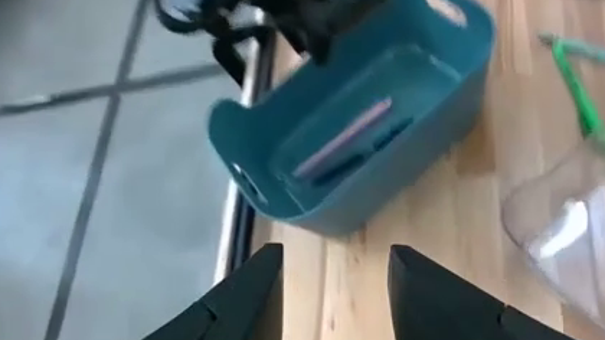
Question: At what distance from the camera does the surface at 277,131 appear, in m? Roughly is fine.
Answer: 0.58

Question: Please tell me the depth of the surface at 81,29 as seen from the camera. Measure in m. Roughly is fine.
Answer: 2.68

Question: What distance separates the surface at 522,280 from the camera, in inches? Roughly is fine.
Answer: 17

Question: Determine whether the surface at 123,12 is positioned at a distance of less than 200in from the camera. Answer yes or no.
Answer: yes

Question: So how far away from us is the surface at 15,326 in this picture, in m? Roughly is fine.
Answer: 1.94

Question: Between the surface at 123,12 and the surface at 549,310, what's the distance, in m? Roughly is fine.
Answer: 2.67

